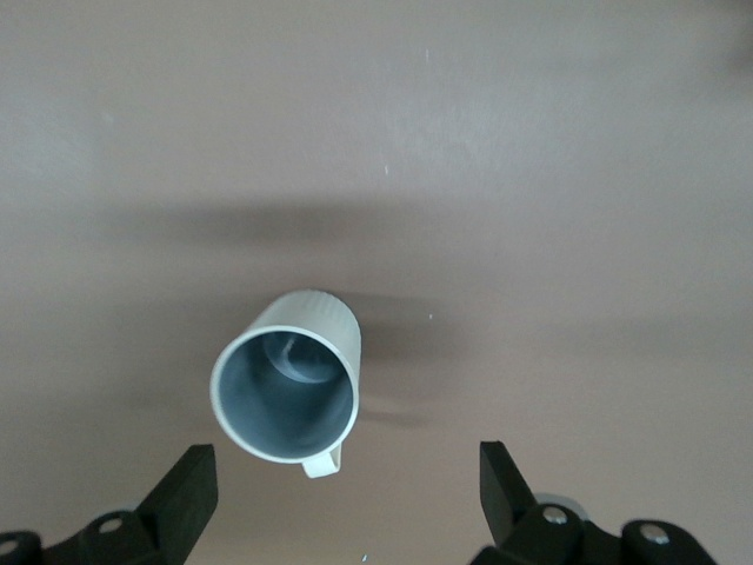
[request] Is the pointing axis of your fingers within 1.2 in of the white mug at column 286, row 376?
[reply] No.
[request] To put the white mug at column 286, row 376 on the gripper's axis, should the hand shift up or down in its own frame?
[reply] Down.
